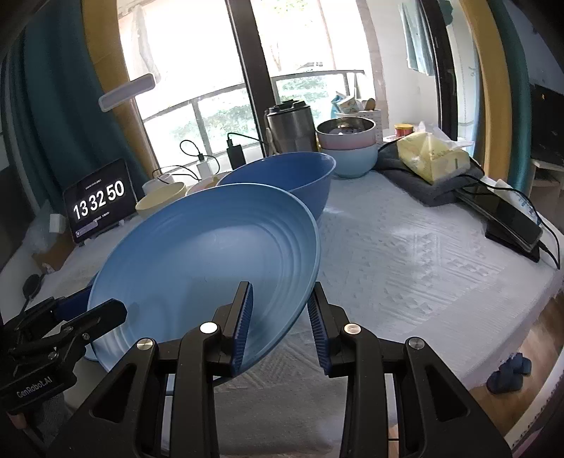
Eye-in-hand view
How much farther the surface at <134, 165> is than the surface at <430, 163> from the camera: 9.0 inches.
The surface at <214, 325> appears at a camera distance of 3.1 inches.
From the viewpoint of this photo, the surface at <276, 279> is 5.5 inches away.
Seen from the camera, the surface at <288, 178> lies at a depth of 13.9 inches.
The distance separating the surface at <134, 165> and the surface at <214, 325> is roughly 23.7 inches.
Going straight from the surface at <276, 279> to the surface at <288, 178> covers 9.6 inches.
